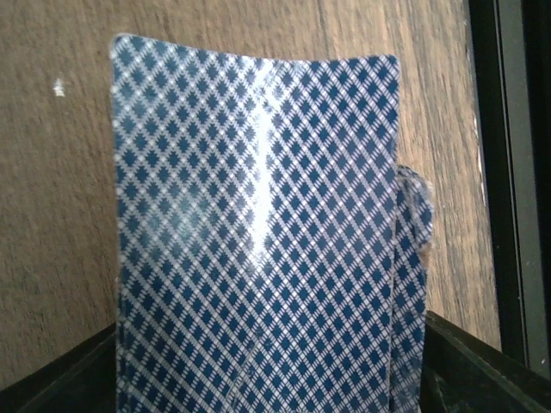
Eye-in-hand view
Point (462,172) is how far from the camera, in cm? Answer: 9.8
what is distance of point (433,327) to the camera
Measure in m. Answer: 0.066
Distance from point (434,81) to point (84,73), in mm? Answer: 95
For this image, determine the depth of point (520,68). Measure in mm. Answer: 100
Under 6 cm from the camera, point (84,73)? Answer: No
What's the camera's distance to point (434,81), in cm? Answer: 9.5
